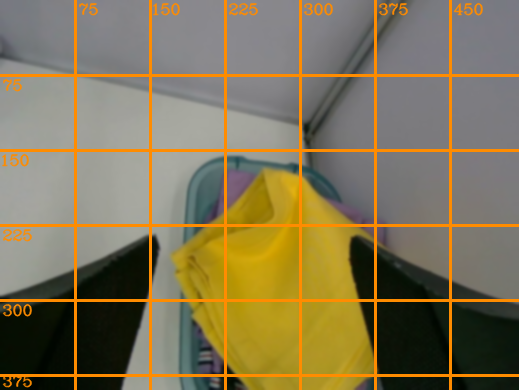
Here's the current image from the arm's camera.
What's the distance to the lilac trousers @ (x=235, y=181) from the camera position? 49 centimetres
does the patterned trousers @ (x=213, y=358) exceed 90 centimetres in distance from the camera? no
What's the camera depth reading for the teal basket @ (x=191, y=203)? 44 centimetres
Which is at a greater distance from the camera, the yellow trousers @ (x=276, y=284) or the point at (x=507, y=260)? the yellow trousers @ (x=276, y=284)
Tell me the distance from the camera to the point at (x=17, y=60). 58 centimetres
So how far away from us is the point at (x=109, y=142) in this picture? 54 centimetres
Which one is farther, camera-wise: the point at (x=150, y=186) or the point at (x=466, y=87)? the point at (x=150, y=186)
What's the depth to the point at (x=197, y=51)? 59 centimetres
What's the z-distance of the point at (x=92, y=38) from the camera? 56 centimetres
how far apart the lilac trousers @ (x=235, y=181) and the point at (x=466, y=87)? 32 centimetres
